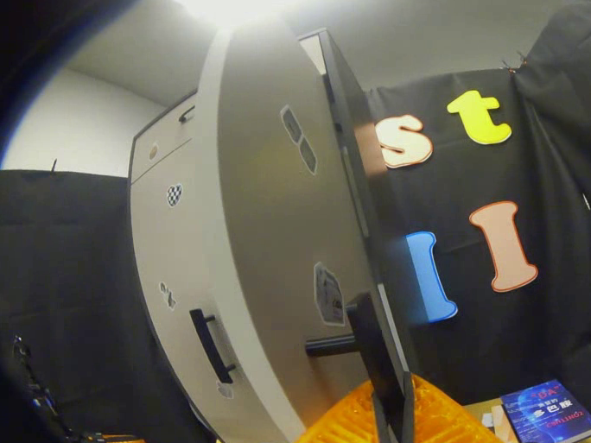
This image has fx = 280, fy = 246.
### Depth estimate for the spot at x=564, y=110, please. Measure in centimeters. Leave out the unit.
42.5

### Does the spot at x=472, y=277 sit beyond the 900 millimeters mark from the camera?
No.

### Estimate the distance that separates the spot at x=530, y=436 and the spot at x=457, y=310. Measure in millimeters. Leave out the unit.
420

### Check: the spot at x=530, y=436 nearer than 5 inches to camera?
No.

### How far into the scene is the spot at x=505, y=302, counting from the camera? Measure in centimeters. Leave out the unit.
56.9

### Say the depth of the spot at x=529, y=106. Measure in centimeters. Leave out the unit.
60.1

